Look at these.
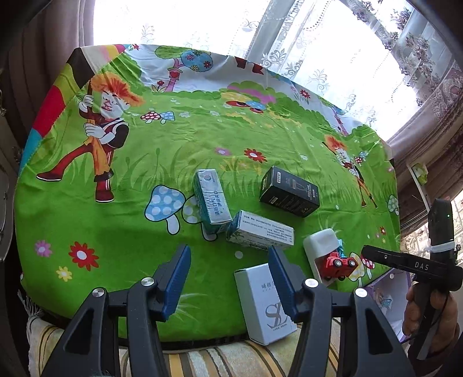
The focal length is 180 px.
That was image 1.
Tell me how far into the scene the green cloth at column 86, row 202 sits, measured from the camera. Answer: 6.6 inches
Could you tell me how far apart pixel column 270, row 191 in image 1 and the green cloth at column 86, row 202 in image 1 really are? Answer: 9.3 inches
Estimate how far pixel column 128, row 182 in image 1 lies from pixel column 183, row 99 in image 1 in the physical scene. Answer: 9.3 inches
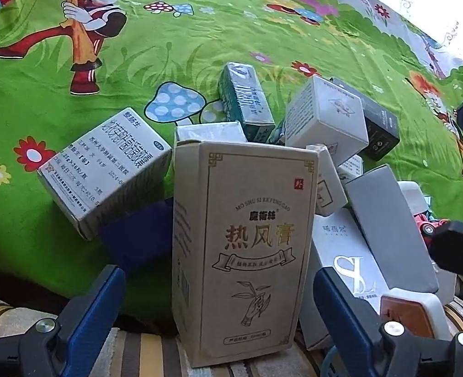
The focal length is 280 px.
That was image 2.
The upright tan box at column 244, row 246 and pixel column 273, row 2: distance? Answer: 17.9 inches
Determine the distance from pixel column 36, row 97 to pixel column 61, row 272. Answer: 5.3 inches
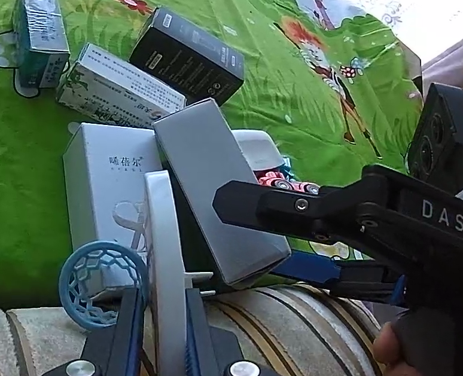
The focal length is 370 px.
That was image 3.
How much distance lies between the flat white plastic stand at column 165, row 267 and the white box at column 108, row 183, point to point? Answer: 3.2 inches
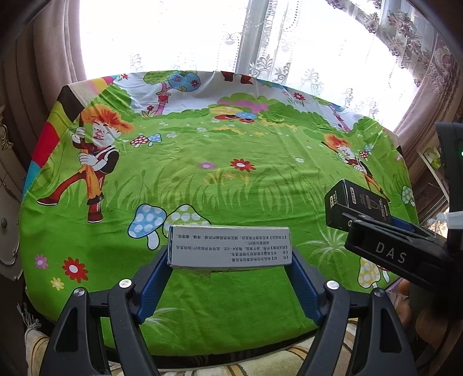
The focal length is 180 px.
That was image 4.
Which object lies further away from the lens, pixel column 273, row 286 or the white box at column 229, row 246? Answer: pixel column 273, row 286
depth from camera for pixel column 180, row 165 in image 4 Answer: 10.8 inches
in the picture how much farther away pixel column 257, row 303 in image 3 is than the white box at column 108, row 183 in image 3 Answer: 1.2 inches
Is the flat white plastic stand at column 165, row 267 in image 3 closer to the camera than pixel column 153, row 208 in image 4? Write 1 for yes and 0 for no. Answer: 1
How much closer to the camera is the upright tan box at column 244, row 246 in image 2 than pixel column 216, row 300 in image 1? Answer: 2.5 inches
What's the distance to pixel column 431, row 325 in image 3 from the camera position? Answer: 5.6 inches
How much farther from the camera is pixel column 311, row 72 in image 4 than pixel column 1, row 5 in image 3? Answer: 11.4 inches
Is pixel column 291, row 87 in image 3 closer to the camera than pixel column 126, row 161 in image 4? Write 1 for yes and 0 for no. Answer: 0
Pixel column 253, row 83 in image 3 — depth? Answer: 14.6 inches
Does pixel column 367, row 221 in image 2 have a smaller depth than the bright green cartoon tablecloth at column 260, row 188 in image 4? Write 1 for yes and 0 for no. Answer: 1
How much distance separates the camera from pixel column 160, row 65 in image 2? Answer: 9.6 inches
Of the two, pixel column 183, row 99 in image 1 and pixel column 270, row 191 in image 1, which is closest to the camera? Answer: pixel column 270, row 191 in image 1
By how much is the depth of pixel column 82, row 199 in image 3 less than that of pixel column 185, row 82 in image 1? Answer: 8.4 inches
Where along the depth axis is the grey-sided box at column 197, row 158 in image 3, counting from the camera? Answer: 7.0 inches
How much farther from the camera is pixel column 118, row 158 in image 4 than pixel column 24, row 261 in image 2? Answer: 5.4 inches
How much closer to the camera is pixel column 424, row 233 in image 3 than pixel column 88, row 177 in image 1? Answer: 2.8 inches
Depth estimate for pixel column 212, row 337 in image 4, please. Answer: 5.5 inches
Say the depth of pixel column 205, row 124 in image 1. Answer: 12.1 inches
